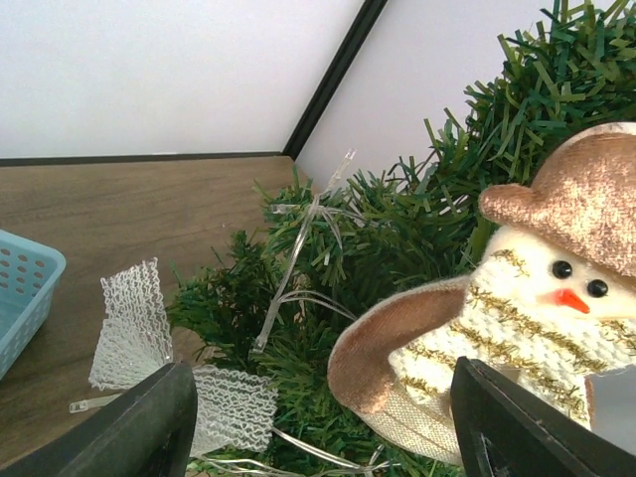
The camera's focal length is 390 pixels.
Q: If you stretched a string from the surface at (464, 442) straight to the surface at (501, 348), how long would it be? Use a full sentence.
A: The surface at (464, 442) and the surface at (501, 348) are 30 mm apart.
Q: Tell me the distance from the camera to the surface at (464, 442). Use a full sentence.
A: The image puts the surface at (464, 442) at a depth of 88 mm.
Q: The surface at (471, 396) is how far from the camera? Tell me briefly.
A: The surface at (471, 396) is at a depth of 84 mm.
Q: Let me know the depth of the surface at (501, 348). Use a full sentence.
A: From where the picture was taken, the surface at (501, 348) is about 107 mm away.
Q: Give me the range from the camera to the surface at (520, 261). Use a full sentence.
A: The surface at (520, 261) appears at a camera distance of 102 mm.
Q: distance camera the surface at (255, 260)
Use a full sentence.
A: The distance from the camera to the surface at (255, 260) is 233 mm.
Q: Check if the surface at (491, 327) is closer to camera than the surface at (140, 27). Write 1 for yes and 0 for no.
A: 1
